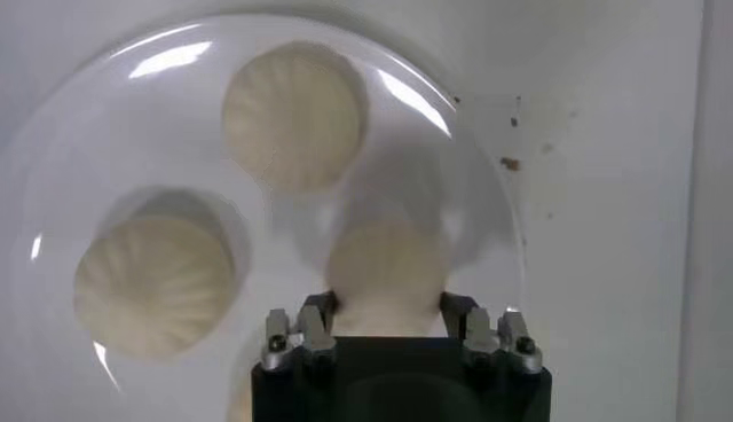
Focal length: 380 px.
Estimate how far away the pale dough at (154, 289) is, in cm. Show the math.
Real span ≈ 7.4 cm
Endpoints: (154, 217), (154, 358)
Span in pixels = 358 − 217 = 141 px
Distance from the camera = focal length × real span / span in pixels = 380 × 7.4 / 141 = 19.9 cm
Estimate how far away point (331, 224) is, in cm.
24.3
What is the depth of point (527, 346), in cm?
15.1
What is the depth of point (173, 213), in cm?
22.7
